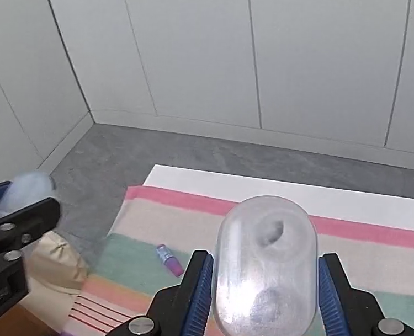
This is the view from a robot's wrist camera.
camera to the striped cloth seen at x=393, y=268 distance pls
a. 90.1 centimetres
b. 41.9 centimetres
b
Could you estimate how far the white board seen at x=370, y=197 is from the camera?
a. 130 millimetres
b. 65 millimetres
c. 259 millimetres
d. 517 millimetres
d
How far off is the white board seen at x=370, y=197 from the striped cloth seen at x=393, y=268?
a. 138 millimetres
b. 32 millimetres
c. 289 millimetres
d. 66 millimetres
a
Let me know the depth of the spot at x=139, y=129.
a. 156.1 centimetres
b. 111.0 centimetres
a
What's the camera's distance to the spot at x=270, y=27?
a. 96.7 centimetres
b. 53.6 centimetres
a
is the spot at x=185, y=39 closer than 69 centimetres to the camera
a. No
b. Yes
a
